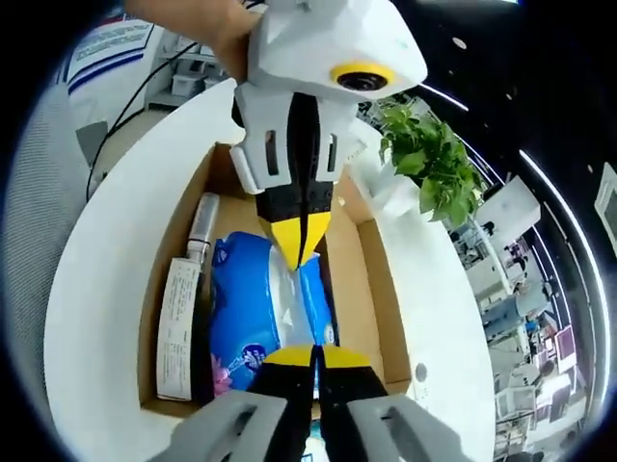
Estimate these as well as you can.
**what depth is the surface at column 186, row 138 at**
Roughly 12.2 inches from the viewpoint.

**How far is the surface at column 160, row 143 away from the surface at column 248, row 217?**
My estimate is 10.1 inches.

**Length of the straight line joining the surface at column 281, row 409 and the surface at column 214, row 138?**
18.6 inches or so.

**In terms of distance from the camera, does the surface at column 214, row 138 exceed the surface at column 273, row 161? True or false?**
True

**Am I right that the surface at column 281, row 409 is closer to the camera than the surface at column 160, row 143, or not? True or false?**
True

